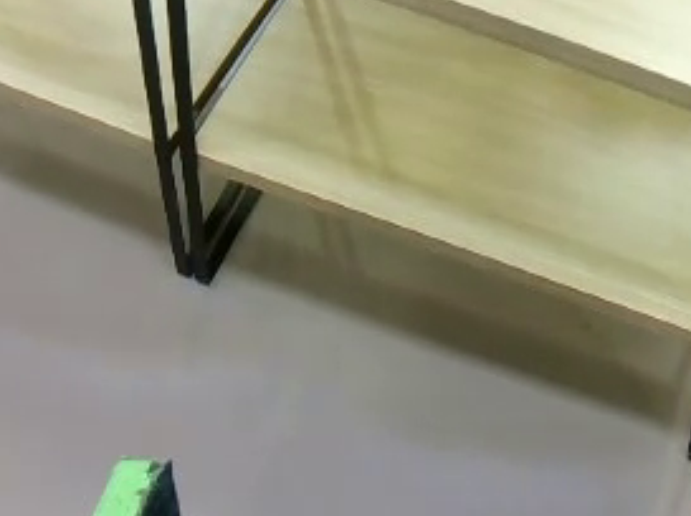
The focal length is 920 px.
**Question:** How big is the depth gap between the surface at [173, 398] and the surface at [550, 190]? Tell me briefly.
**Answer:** 3.3 inches behind.

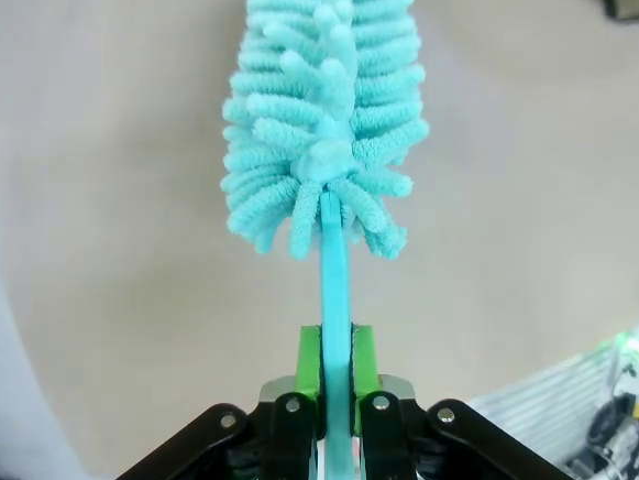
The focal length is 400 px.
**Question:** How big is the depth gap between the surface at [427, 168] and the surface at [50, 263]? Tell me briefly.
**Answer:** 2.4 inches behind.

